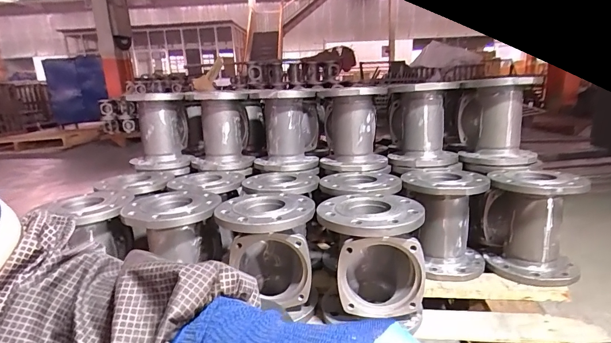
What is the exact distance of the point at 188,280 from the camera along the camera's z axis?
0.611 feet

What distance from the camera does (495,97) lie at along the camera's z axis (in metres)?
0.884

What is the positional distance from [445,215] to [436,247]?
0.270 ft

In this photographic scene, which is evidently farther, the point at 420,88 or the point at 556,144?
the point at 556,144

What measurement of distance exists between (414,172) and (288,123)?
36.0 cm

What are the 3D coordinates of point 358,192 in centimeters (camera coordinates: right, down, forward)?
(11.2, 4.5, 75.9)

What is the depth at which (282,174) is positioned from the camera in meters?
0.958

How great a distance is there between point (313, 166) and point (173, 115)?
1.463 feet

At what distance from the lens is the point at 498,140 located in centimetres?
101.5

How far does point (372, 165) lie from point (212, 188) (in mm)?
428

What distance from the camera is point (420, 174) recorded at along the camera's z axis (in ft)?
2.907

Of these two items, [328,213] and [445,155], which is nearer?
[328,213]

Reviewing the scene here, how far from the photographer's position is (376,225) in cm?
58.2

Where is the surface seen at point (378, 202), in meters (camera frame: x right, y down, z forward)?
(0.139, 0.060, 0.684)

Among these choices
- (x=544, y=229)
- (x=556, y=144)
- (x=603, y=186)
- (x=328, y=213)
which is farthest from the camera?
(x=556, y=144)

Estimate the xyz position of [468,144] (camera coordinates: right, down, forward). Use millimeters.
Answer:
(479, -80, 1051)

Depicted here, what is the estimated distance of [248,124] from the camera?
1150 mm

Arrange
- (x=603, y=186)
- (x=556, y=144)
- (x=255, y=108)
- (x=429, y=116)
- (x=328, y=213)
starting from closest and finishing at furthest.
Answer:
(x=328, y=213) → (x=429, y=116) → (x=255, y=108) → (x=603, y=186) → (x=556, y=144)

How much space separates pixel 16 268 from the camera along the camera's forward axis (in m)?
0.225

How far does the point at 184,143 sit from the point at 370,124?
0.591 meters

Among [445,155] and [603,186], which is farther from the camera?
[603,186]

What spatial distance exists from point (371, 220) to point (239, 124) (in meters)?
0.586

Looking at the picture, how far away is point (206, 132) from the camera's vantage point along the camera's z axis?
105.7cm
